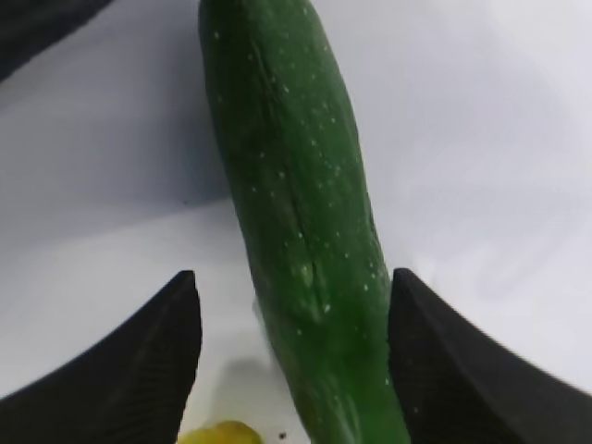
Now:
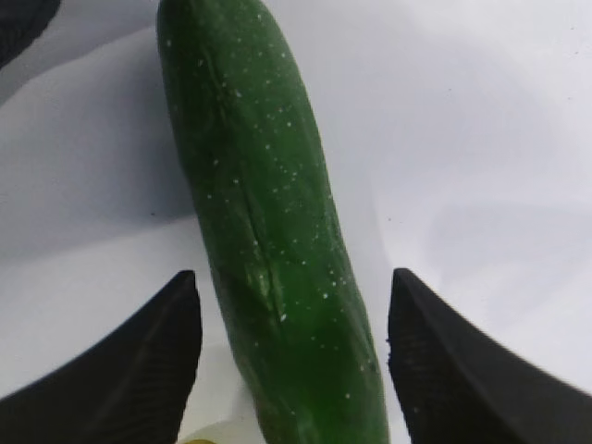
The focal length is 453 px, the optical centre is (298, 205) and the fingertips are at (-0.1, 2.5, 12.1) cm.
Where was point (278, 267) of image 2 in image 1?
[322, 260]
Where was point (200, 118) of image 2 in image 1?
[246, 112]
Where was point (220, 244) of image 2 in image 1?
[263, 236]
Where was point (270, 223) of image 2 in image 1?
[315, 216]
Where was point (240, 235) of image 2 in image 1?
[284, 227]
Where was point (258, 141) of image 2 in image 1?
[304, 136]
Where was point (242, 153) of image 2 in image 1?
[289, 147]
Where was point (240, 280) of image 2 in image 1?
[283, 270]
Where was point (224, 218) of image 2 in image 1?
[268, 211]
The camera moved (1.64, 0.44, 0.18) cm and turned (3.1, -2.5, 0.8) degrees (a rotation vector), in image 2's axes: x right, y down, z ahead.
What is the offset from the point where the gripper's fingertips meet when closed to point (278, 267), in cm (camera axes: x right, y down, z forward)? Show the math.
In image 1: (322, 260)
Lens distortion: small
Without the rotation = (322, 260) rotated by (-3.1, 2.5, -0.8) degrees = (343, 285)
Parallax in x = 343 − 278 = 65 px
Pixels from centre = 343 − 298 = 45 px
Depth = (focal length × move right − pixels from centre × move ahead) / parallax = (453 × 1.64 − 45 × 0.18) / 65 = (742.92 − 8.1) / 65 = 734.82 / 65 = 11.3 cm
Right of the camera = (x − centre x) × depth / focal length = (278 − 298) × 11.3 / 453 = -0.5 cm
Down from the camera = (y − centre y) × depth / focal length = (267 − 205) × 11.3 / 453 = 1.5 cm
From the fingertips = (right, down, depth) − fingertips = (-0.5, 1.5, 11.3) − (-0.1, 2.5, 12.1) = (-0.4, -1.0, -0.8) cm
Between the fingers? maybe
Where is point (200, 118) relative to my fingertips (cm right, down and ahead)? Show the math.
In image 1: (246, 112)
Lens distortion: small
Without the rotation = (246, 112) rotated by (-3.1, 2.5, -0.8) degrees = (265, 138)
Parallax in x = 265 − 200 = 65 px
Pixels from centre = 265 − 298 = -33 px
Depth = (focal length × move right − pixels from centre × move ahead) / parallax = (453 × 1.64 − (-33) × 0.18) / 65 = (742.92 − (-5.94)) / 65 = 748.86 / 65 = 11.5 cm
Right of the camera = (x − centre x) × depth / focal length = (200 − 298) × 11.5 / 453 = -2.5 cm
Down from the camera = (y − centre y) × depth / focal length = (118 − 205) × 11.5 / 453 = -2.2 cm
From the fingertips = (right, down, depth) − fingertips = (-2.5, -2.2, 11.5) − (-0.1, 2.5, 12.1) = (-2.4, -4.7, -0.6) cm
Between the fingers? no
